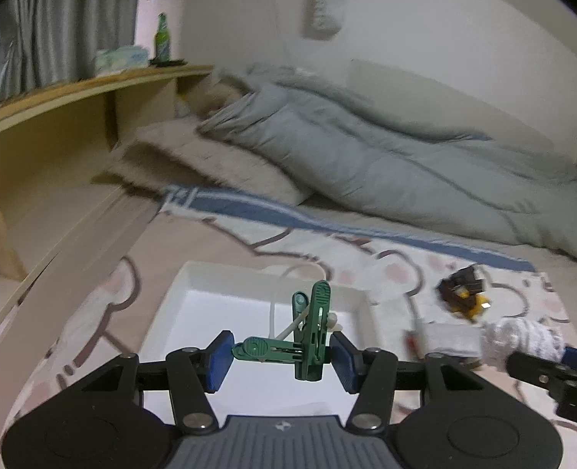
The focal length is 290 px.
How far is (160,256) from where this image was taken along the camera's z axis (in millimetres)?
431

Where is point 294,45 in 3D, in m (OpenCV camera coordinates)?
(0.028, -0.769, 0.977)

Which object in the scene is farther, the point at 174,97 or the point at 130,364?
the point at 174,97

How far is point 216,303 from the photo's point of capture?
0.393 metres

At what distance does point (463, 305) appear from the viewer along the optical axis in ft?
1.376

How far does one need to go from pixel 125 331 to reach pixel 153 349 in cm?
6.4

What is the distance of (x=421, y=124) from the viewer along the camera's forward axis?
888mm

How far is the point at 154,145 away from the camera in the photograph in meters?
0.556

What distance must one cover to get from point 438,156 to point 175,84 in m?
0.839

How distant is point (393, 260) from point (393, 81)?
85.9cm

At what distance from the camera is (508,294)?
483 mm

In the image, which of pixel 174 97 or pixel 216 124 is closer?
pixel 216 124

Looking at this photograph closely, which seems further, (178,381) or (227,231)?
(227,231)

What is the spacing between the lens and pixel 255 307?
40.0 cm

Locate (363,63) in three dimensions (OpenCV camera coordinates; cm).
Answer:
(29.9, -69.8, 97.9)

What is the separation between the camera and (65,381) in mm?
215

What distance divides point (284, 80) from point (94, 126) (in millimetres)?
628

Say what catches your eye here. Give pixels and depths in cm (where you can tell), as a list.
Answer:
- small flat pack [440, 340]: 34.0 cm
- white tray [221, 297]: 40.4 cm
- wooden shelf [53, 117]
